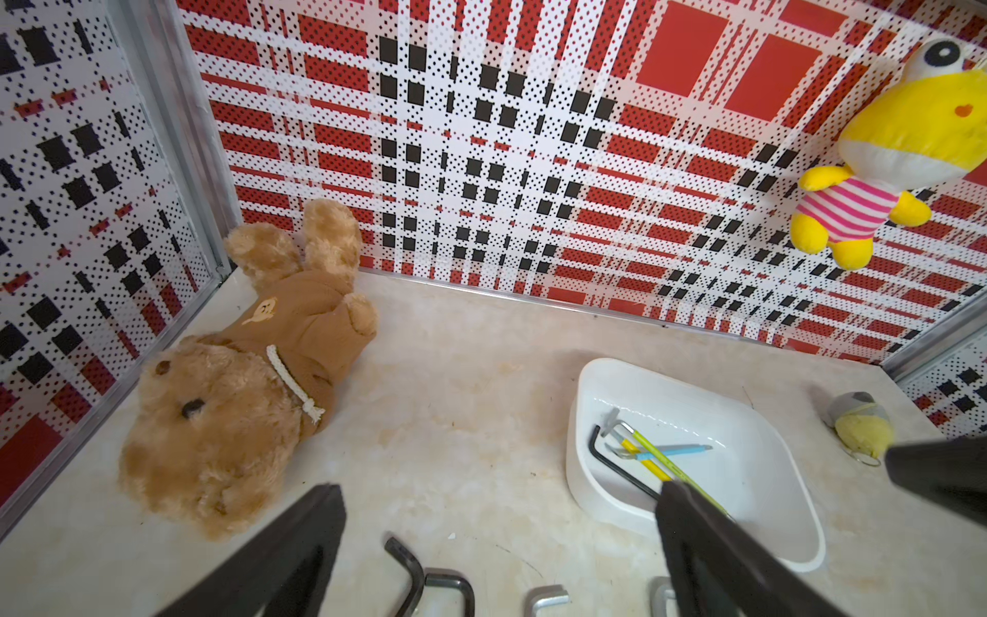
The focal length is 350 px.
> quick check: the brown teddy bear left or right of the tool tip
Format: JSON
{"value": "left"}
